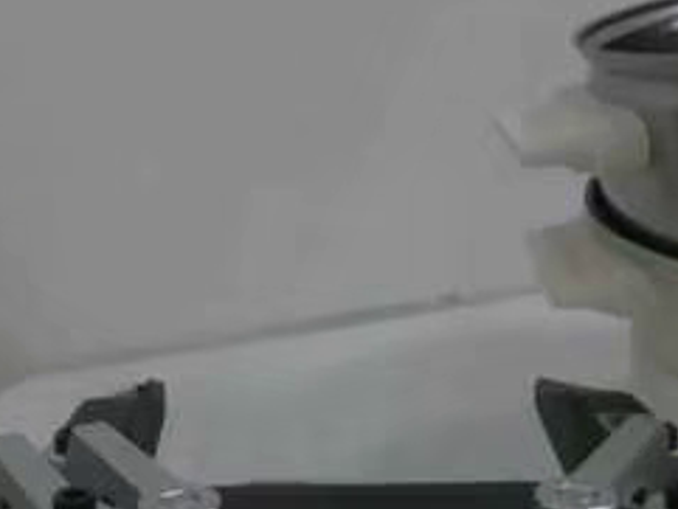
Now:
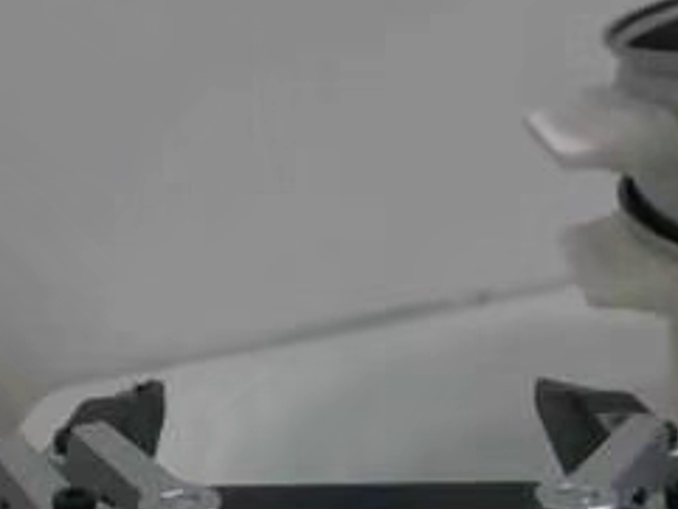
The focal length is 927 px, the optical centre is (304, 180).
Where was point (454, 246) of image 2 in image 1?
[426, 246]
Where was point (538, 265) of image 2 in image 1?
[506, 270]
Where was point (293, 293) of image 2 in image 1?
[265, 289]
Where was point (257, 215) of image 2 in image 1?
[231, 209]
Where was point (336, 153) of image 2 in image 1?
[311, 149]
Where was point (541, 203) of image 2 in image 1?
[514, 206]
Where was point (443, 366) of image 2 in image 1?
[410, 366]
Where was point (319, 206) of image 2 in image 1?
[293, 202]
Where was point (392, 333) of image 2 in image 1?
[362, 331]
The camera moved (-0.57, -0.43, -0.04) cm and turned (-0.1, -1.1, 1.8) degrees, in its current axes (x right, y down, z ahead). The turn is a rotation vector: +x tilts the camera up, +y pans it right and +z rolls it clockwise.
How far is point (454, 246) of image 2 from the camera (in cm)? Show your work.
Match in image 1: (426, 246)
Lens distortion: small
Without the rotation = (426, 246) rotated by (0.1, 1.1, -1.8) degrees = (446, 240)
Disparity in x = 446 - 454 = -8 px, too small to triangulate
Estimated depth ≈ 70.1 cm
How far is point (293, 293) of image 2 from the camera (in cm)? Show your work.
Match in image 1: (265, 289)
Lens distortion: small
Without the rotation = (265, 289) rotated by (0.1, 1.1, -1.8) degrees = (286, 288)
Disparity in x = 286 - 293 = -7 px, too small to triangulate
Estimated depth ≈ 71.5 cm
